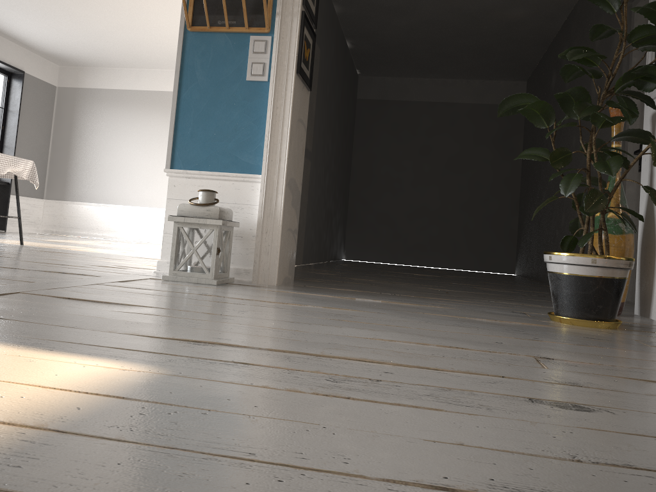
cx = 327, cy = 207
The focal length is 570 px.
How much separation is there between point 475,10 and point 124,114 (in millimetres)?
6289

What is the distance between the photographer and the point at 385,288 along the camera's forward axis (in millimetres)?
3512

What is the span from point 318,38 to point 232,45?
280 cm

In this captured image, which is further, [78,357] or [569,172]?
[569,172]

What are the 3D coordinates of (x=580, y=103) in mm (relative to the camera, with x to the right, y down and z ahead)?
(1062, -436, 2383)

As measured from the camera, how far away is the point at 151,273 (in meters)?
3.17

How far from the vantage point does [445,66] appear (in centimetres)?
844

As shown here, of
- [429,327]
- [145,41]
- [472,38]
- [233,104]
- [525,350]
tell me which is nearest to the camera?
[525,350]

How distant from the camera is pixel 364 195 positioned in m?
9.10

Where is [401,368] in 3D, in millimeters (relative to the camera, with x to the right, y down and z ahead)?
(158, 347, 1218)

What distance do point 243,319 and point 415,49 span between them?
672 centimetres

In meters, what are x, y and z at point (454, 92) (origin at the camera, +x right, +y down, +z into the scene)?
(2.01, -1.82, 8.98)

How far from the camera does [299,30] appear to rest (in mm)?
3157

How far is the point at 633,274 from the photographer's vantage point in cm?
417

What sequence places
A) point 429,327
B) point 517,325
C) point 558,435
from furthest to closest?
1. point 517,325
2. point 429,327
3. point 558,435

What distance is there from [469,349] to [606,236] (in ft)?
3.97

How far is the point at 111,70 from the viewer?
9.97 metres

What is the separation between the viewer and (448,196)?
8877 millimetres

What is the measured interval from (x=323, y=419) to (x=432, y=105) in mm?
8589

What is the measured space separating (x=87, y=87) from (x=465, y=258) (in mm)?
7125

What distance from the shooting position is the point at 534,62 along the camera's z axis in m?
7.93

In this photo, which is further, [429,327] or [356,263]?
[356,263]

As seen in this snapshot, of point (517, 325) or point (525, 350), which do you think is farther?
point (517, 325)
